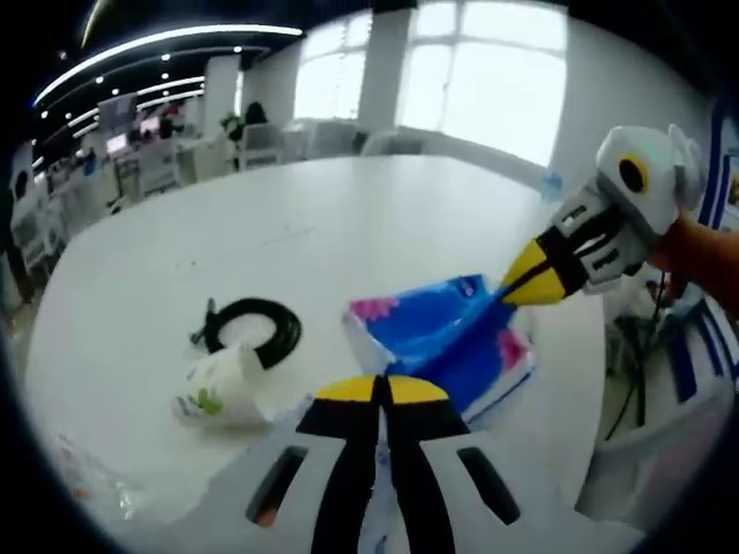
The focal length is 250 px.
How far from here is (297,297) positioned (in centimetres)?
30.4

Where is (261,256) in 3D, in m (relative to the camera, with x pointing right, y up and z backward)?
(-0.192, 0.022, -0.366)

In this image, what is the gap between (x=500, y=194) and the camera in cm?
98.2

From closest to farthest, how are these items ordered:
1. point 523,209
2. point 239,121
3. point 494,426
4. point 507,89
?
1. point 494,426
2. point 523,209
3. point 507,89
4. point 239,121

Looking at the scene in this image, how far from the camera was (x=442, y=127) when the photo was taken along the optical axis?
2187 mm

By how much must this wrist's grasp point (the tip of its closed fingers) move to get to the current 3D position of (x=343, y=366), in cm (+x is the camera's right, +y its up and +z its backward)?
(-3.4, -4.6, -10.8)

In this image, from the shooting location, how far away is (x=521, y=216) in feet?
2.50

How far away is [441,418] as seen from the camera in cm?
6.7

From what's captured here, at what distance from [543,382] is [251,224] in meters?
0.57

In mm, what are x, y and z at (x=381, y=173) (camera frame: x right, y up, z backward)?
(8, 389, -932)

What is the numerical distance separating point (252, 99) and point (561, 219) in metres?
6.22

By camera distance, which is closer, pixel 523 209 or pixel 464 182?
pixel 523 209

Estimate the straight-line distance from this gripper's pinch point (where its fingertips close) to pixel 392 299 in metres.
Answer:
0.05

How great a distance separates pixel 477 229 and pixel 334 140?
2.12 metres

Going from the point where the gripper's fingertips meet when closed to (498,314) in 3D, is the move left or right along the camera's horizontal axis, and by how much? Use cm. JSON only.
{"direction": "right", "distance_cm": 9.0}

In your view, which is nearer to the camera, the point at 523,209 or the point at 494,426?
the point at 494,426

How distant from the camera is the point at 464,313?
0.577ft

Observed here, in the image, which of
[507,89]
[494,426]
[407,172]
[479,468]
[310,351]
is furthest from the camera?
[507,89]

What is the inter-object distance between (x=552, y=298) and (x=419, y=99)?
2838mm

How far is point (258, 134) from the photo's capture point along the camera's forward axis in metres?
1.99

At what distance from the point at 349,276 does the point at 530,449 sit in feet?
1.06

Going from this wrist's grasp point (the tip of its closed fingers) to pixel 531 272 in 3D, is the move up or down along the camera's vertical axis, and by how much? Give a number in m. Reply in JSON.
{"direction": "up", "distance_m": 0.049}

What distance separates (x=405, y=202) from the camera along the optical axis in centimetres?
65.9

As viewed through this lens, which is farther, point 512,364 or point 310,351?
point 310,351

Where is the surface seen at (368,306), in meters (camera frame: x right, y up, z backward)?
(-0.007, -0.023, -0.157)

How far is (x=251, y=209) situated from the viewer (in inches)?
20.30

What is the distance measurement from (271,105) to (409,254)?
5321 millimetres
